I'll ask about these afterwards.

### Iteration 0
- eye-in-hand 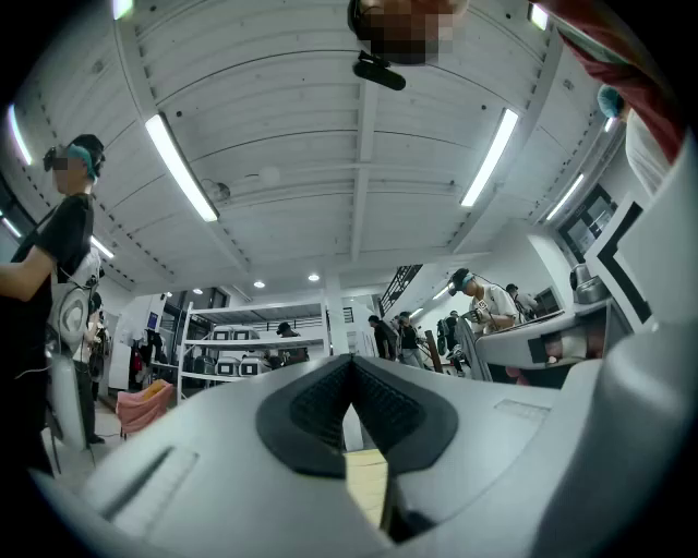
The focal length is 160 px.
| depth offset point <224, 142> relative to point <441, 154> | -0.45 metres |
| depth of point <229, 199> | 1.69 metres |
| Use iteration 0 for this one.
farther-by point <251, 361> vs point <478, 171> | 0.37 metres |
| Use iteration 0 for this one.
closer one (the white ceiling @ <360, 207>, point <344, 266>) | the white ceiling @ <360, 207> |

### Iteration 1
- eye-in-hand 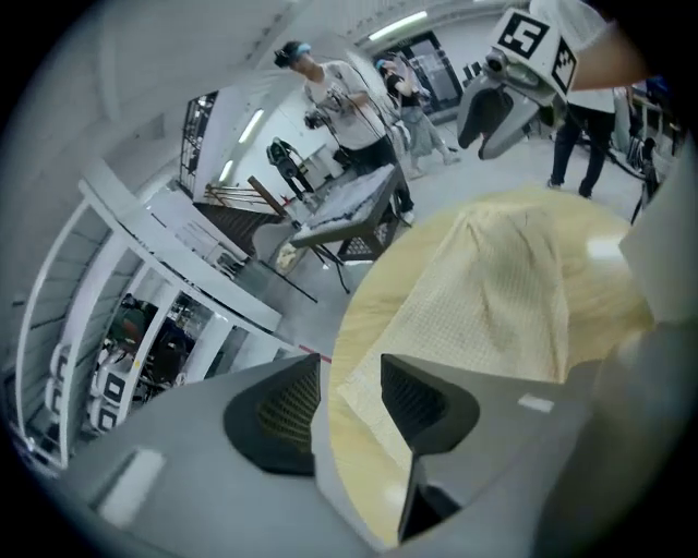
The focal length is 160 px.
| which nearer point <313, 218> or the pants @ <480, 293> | the pants @ <480, 293> |
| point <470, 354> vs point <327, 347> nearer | point <470, 354> |
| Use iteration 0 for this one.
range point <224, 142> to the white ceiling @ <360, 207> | 1.69 metres |
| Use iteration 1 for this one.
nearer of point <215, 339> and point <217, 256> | point <215, 339> |
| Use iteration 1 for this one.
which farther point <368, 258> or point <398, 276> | point <368, 258> |
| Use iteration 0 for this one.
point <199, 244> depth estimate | 2.15 metres |
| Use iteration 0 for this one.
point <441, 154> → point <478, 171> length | 0.49 metres |
